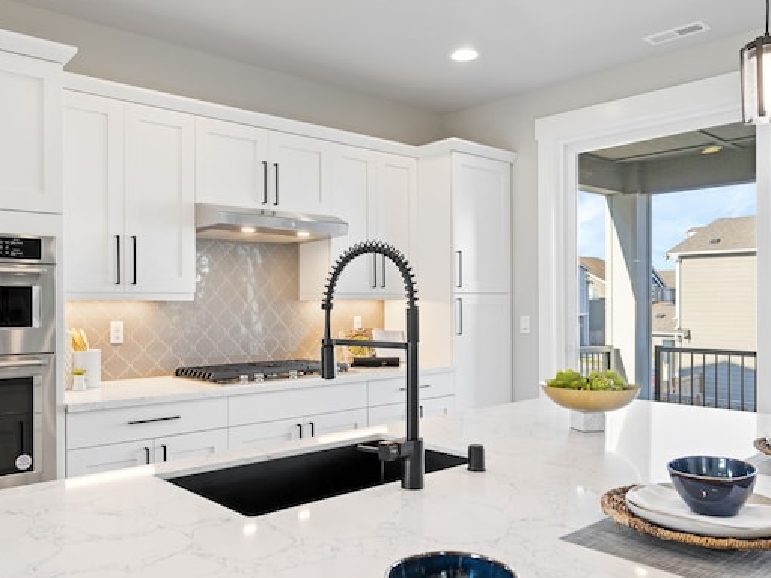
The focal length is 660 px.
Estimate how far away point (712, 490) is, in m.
1.021
